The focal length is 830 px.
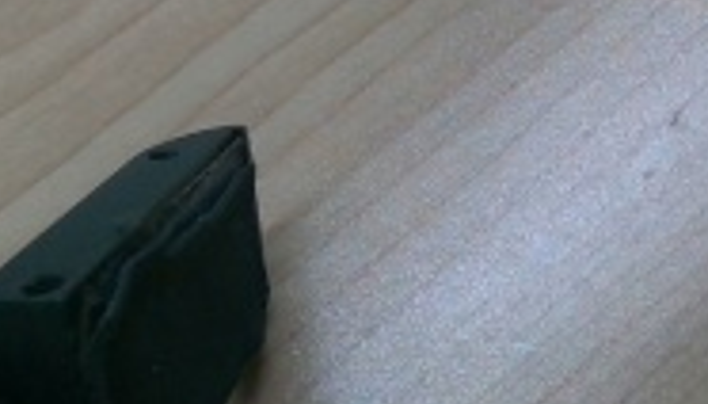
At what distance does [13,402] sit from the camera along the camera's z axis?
0.07m

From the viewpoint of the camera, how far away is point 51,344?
0.07 metres

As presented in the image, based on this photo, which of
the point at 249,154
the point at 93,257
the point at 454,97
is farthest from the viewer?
the point at 454,97

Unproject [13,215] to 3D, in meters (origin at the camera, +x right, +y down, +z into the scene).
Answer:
(-0.043, 0.002, 0.119)

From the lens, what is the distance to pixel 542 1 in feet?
0.39

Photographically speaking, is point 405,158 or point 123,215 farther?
point 405,158

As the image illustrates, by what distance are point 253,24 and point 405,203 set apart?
37 millimetres

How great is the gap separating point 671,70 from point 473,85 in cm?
2.8

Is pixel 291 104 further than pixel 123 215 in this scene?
Yes

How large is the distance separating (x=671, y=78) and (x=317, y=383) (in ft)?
0.20

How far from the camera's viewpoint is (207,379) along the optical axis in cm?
8.7

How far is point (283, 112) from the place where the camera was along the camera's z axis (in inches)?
4.67

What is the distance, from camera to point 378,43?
0.12 meters

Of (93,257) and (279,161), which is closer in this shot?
(93,257)

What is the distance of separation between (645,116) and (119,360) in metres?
0.07

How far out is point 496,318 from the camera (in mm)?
101

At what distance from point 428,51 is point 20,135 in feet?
0.18

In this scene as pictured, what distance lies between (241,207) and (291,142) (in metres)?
0.03

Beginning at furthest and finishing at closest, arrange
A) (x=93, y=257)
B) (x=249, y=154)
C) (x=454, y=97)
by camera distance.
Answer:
(x=454, y=97) > (x=249, y=154) > (x=93, y=257)

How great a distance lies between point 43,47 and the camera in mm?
130

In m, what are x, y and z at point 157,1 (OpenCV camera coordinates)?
(-0.028, -0.030, 0.130)

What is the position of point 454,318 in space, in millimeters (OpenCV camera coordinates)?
(13, 14, 102)

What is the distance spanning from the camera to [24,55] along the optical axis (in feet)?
0.43
